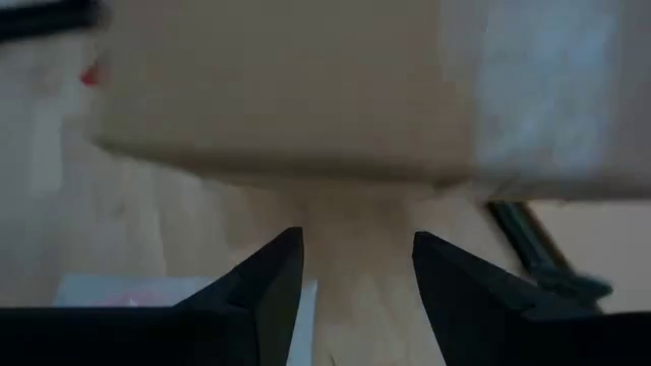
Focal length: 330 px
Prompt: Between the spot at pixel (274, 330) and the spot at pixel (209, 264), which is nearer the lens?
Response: the spot at pixel (274, 330)

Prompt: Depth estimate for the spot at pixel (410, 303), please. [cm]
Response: 44.2 cm

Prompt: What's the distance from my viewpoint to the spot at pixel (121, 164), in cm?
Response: 50.8 cm

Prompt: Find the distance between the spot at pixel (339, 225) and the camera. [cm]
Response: 48.8 cm

